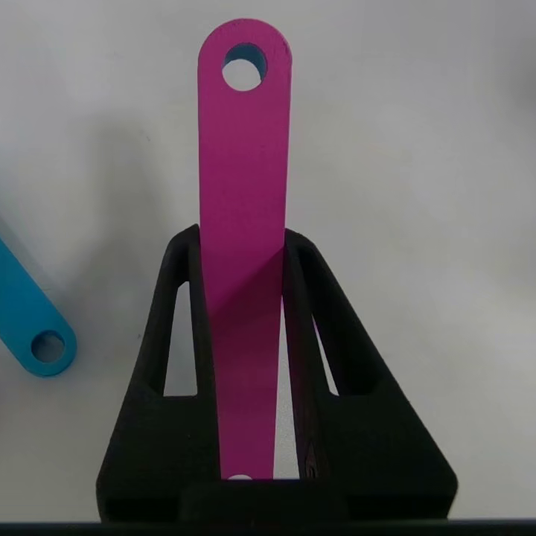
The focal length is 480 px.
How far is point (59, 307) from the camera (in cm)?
16.0
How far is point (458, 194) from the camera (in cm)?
22.3
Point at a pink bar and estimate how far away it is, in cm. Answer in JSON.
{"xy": [243, 171], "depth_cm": 11.2}
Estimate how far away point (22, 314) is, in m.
0.152
